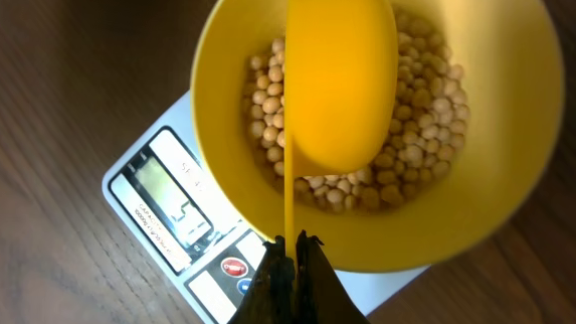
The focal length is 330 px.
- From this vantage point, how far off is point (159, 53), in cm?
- Approx. 20.1 cm
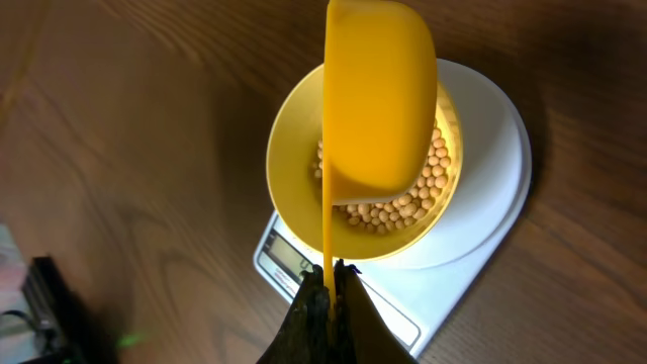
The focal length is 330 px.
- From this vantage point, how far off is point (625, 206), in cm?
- Approx. 18.8 cm
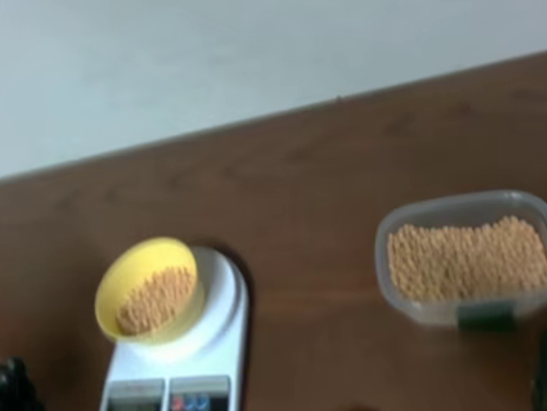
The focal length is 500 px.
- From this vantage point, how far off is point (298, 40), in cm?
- Approx. 67.7 cm
